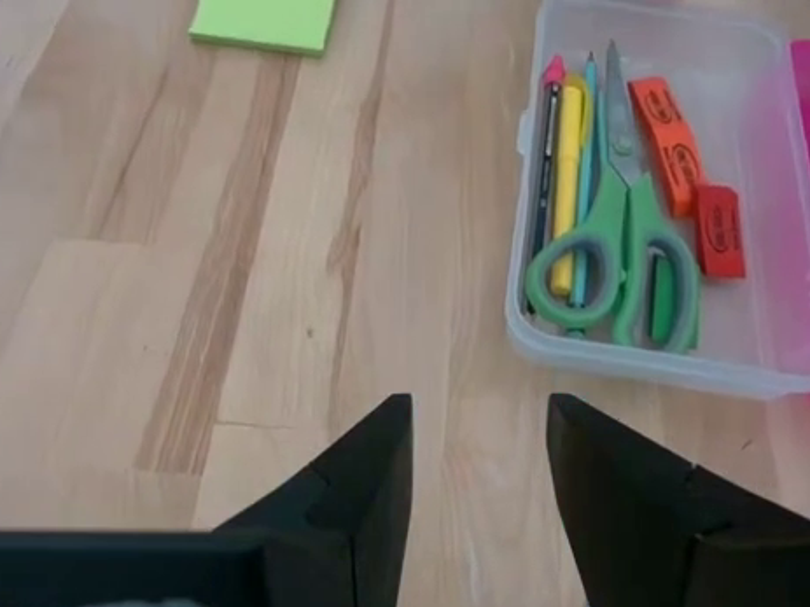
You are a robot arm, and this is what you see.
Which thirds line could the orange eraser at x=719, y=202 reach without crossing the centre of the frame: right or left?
Right
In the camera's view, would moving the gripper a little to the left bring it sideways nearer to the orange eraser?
No
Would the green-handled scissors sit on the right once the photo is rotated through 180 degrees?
No
